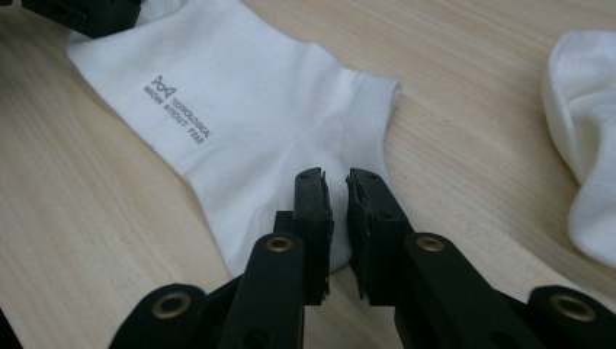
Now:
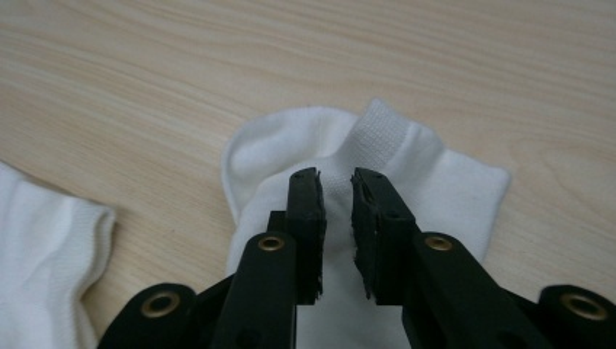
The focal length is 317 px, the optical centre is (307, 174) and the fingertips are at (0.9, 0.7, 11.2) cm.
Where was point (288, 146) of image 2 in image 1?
[606, 65]
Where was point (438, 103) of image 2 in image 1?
out of view
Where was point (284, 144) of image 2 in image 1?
[602, 62]
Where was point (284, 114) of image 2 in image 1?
[596, 33]
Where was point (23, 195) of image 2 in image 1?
[312, 56]
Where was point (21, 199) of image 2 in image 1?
[310, 59]
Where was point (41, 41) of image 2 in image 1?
out of view
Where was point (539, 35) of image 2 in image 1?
out of view
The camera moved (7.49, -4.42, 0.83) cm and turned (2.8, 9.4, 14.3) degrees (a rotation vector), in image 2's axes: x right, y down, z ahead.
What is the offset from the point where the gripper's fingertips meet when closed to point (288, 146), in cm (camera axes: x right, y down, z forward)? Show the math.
Match in image 1: (606, 65)
Lens distortion: small
Without the rotation = (606, 65) rotated by (-2.8, -9.4, -14.3) degrees = (488, 39)
Disparity in x = 488 - 288 = 200 px
Pixels from centre = 488 - 307 = 181 px
Depth = (focal length * move right - pixels from centre * move ahead) / disparity = (317 * 7.49 - 181 * 0.83) / 200 = (2374.33 - 150.23) / 200 = 2224.1 / 200 = 11.1 cm
Right of the camera = (x - centre x) * depth / focal length = (288 - 307) * 11.1 / 317 = -0.7 cm
Down from the camera = (y - centre y) * depth / focal length = (146 - 174) * 11.1 / 317 = -1.0 cm
From the fingertips = (right, down, depth) - fingertips = (-0.7, -1.0, 11.1) - (0.9, 0.7, 11.2) = (-1.6, -1.7, -0.1) cm
Between the fingers? maybe
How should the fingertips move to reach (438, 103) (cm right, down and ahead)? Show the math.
Match in image 1: out of view, so can't triangulate
Estimated depth: about 14.9 cm
Right of the camera = (x - centre x) * depth / focal length = (438 - 307) * 14.9 / 317 = 6.2 cm
Down from the camera = (y - centre y) * depth / focal length = (103 - 174) * 14.9 / 317 = -3.3 cm
From the fingertips = (right, down, depth) - fingertips = (6.2, -3.3, 14.9) - (0.9, 0.7, 11.2) = (5.3, -4.0, 3.7) cm
Between the fingers? no
